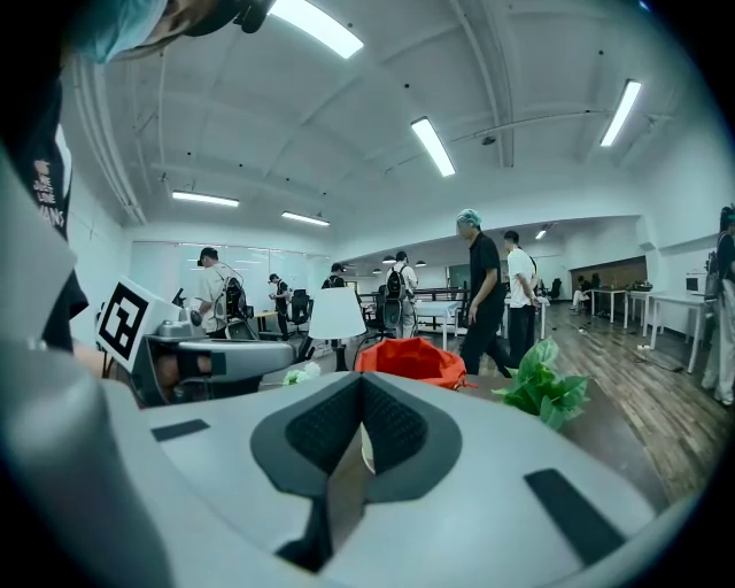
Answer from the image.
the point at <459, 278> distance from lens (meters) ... 4.69
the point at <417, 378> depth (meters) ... 0.35
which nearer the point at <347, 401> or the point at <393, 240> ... point at <347, 401>
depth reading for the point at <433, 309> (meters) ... 2.71
